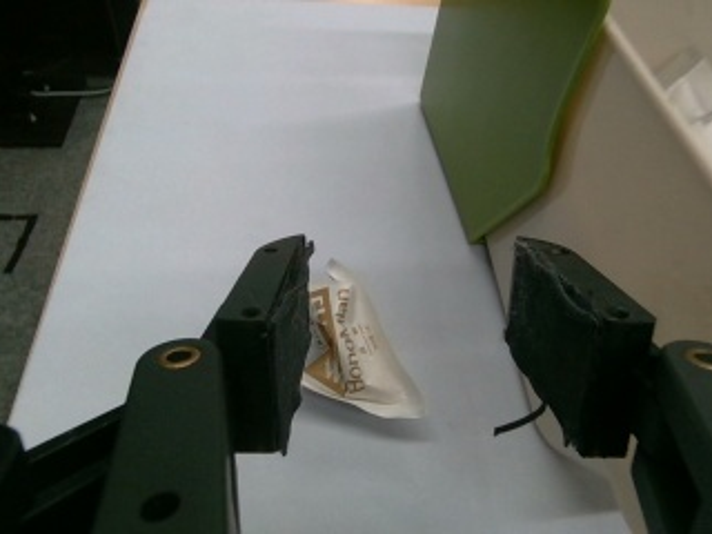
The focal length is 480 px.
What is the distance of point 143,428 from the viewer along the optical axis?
58 mm

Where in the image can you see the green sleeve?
[497, 101]

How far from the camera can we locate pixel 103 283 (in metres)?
0.20

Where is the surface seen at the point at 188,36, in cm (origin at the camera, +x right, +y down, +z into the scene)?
(-11.3, -15.5, 32.4)

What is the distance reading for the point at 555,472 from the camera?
0.553ft

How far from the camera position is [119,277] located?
20.3cm

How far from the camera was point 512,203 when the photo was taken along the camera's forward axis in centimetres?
18.2

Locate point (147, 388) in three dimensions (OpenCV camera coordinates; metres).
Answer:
(-0.028, 0.016, 0.065)

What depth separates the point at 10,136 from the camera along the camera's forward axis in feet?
3.77

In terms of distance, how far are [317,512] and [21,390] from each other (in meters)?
0.11

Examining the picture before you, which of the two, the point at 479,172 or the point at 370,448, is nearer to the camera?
the point at 370,448

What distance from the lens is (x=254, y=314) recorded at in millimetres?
78

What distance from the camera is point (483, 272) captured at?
22.2 cm

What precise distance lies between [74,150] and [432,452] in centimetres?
126.1

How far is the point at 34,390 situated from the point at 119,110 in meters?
0.17

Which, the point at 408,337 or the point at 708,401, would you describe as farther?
the point at 408,337

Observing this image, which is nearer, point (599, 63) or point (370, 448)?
point (599, 63)

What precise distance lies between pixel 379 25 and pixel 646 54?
23.4cm
